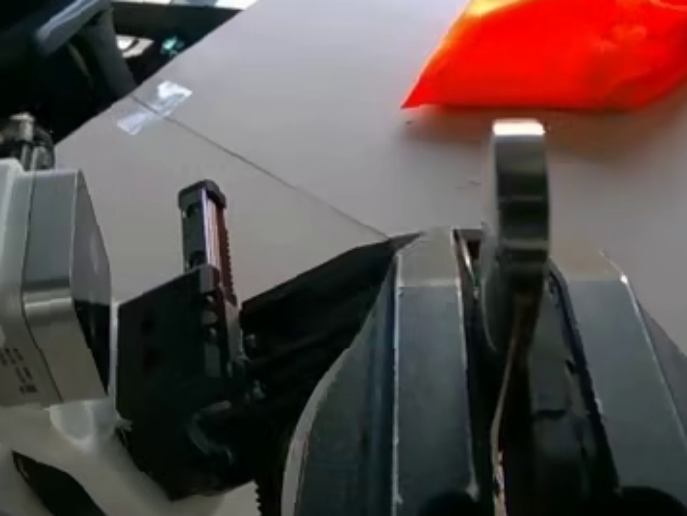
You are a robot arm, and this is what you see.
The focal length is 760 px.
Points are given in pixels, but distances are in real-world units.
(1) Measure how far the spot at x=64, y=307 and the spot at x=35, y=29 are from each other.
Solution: approximately 887 millimetres
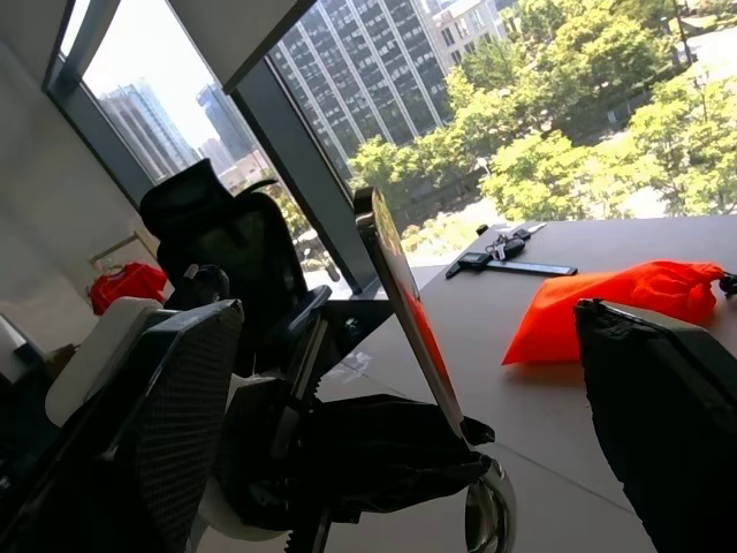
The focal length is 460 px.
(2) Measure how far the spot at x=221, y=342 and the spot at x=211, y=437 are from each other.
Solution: approximately 18 millimetres
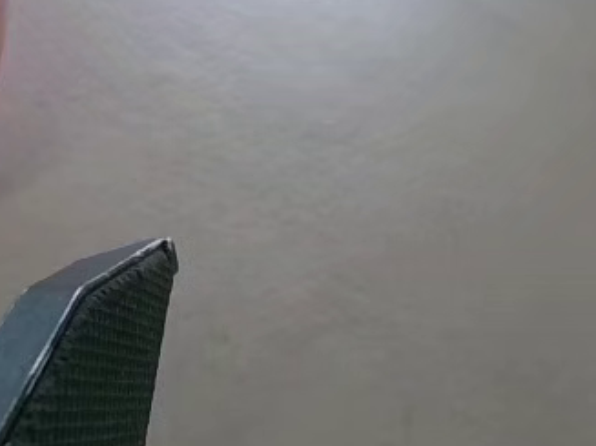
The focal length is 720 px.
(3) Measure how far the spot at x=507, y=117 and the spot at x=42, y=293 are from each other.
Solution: approximately 215 millimetres
